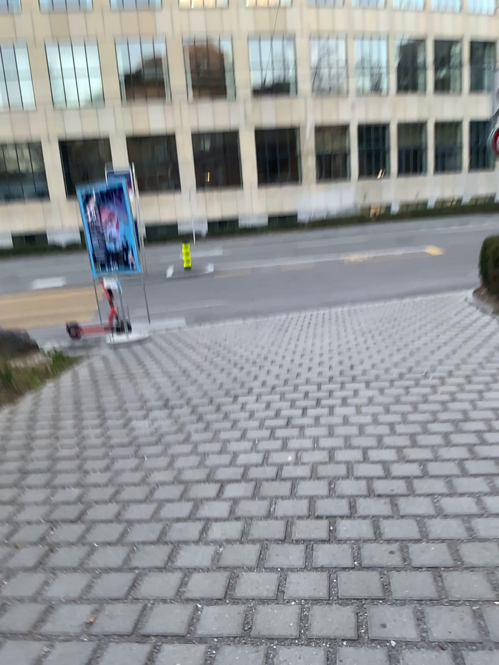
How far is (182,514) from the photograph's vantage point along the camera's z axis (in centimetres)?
276

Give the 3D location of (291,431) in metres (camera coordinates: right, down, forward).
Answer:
(0.29, 0.71, 3.72)

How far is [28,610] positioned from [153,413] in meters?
2.27

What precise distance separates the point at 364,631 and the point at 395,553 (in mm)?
476

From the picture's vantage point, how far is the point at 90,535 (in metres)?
2.64

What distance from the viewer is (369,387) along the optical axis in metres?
4.46

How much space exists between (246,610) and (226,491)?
3.16 feet

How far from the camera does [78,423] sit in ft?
14.0

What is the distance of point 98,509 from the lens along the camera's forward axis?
2.89m

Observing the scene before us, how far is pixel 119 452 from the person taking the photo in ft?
12.0

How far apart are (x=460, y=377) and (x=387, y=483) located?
191 centimetres

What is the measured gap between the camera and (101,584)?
2.26 m

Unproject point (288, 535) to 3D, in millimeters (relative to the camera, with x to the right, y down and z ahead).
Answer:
(179, 937, 2480)

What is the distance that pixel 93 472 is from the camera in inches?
132

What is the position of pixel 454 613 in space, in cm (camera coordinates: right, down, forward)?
(71, 99, 192)

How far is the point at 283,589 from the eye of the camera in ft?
6.93

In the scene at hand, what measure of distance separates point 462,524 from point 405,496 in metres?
0.33
